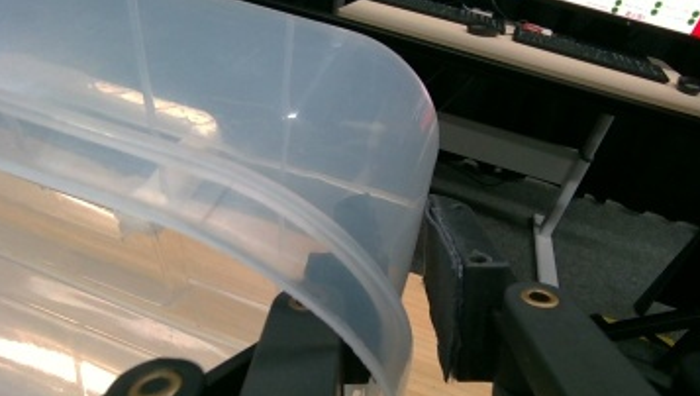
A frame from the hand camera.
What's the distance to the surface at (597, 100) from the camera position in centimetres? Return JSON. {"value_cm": 95.4}
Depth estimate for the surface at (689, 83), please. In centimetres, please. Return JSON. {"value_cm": 108.3}
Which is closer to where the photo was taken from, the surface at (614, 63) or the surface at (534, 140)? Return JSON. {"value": "surface at (614, 63)"}
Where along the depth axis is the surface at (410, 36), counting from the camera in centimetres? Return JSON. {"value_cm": 101.3}
